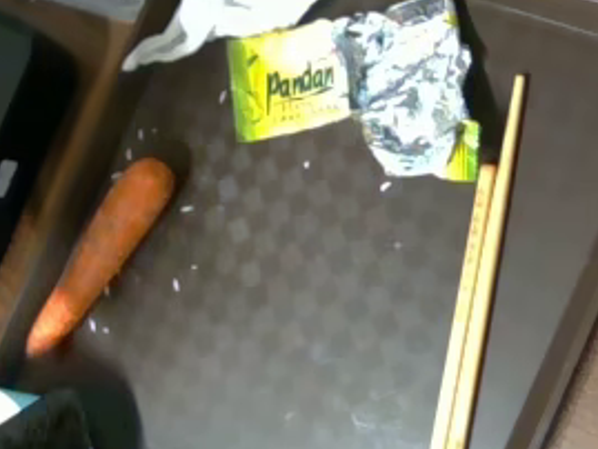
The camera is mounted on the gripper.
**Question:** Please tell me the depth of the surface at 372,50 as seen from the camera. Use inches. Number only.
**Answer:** 14.0

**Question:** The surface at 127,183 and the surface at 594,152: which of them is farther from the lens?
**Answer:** surface at 127,183

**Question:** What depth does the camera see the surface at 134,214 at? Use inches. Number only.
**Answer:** 15.9

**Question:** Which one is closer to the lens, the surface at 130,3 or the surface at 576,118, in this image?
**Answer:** surface at 576,118

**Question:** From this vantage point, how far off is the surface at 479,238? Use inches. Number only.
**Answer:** 12.9

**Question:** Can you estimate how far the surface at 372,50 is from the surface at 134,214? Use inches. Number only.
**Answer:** 6.1

